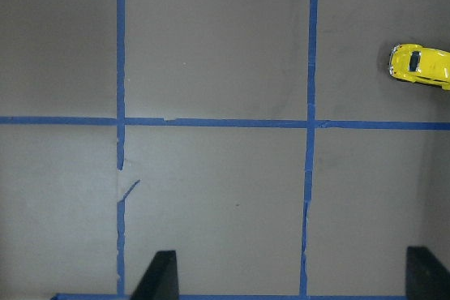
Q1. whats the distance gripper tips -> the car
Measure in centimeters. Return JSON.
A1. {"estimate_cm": 37.0}

